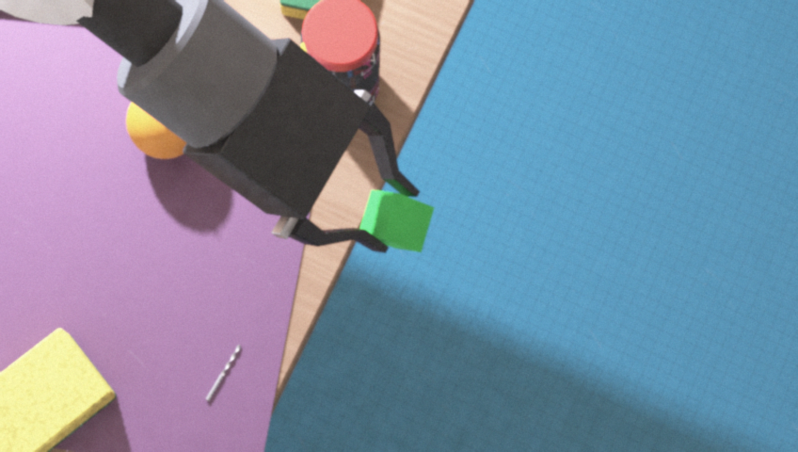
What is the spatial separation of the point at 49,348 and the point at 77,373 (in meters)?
0.031

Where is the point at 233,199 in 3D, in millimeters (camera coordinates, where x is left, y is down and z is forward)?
(143, -23, 1089)

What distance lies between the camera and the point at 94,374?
3.342 feet

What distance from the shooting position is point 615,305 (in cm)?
187.7

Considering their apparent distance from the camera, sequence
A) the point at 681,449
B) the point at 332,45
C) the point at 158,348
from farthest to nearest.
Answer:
the point at 681,449
the point at 158,348
the point at 332,45

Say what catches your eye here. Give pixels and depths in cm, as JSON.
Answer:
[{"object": "block", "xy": [397, 219], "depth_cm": 73.5}]

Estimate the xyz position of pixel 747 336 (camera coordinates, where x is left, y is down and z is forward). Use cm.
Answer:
(-51.8, 16.4, 187.0)

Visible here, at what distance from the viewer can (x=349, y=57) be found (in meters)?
0.989

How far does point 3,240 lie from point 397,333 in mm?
864

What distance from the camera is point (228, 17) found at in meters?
0.649

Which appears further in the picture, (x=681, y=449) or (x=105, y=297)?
(x=681, y=449)

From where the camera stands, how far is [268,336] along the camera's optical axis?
1061 mm

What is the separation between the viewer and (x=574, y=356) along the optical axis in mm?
1856

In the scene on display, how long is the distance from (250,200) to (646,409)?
4.082 ft

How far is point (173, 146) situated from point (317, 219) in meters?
0.138

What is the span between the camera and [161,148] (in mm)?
1054

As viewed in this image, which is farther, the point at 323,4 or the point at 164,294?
the point at 164,294

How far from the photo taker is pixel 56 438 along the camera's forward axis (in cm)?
101.3
